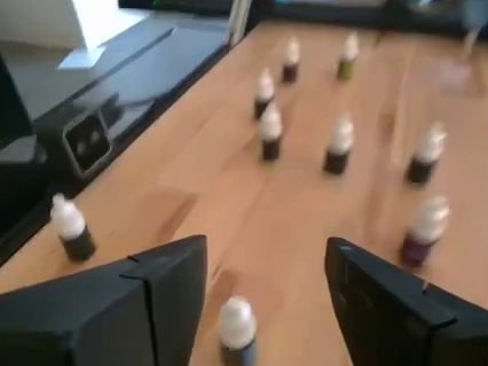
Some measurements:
Which is the more distant of the white-capped bottle at (67, 217) and the white cap at (237, 322)?
a: the white cap
b: the white-capped bottle
b
Quick check: how far is the white-capped bottle at (67, 217) from the white cap at (237, 322)?
a: 0.06 m
b: 0.46 m
c: 0.24 m
d: 0.12 m
d
